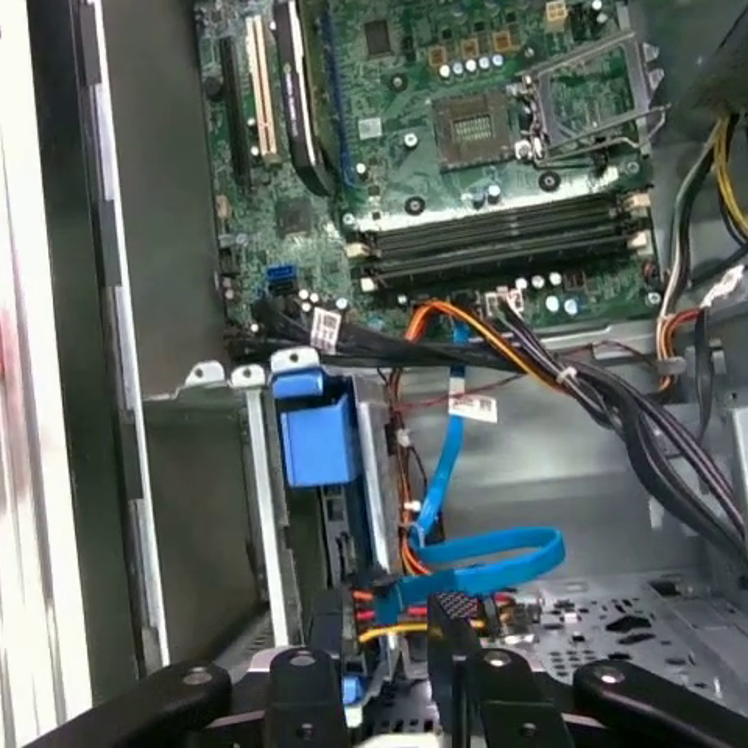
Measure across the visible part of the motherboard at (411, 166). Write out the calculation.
Physical span ≈ 25.3 cm
Endpoints: (212, 166), (649, 166)
Span in pixels = 649 − 212 = 437 px
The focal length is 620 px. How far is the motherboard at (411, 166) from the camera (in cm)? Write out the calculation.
Depth = focal length × physical span / span in pixels = 620 × 25.3 / 437 = 35.9 cm
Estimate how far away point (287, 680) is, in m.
0.103
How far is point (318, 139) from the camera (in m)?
0.305
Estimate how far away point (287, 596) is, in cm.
22.1
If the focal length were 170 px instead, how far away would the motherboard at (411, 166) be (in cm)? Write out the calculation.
Depth = focal length × physical span / span in pixels = 170 × 25.3 / 437 = 9.8 cm
